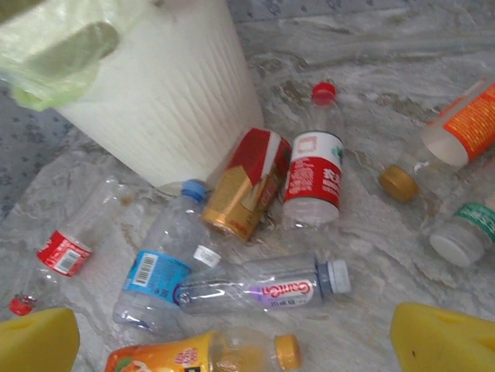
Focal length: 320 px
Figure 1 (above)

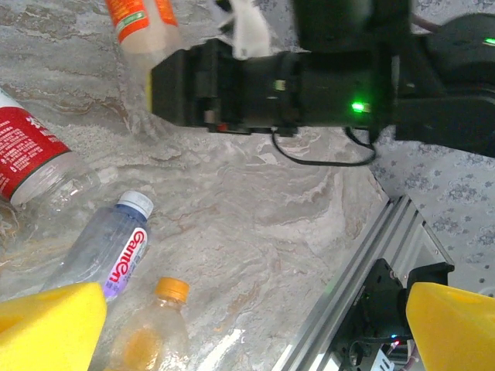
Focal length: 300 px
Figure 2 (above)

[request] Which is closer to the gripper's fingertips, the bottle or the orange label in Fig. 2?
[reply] the bottle
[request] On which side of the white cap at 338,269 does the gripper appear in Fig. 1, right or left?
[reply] left
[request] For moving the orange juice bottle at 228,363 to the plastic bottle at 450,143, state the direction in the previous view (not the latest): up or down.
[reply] up
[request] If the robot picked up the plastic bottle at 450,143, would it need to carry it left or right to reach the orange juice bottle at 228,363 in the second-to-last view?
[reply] left
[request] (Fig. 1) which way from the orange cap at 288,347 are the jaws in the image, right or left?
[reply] left
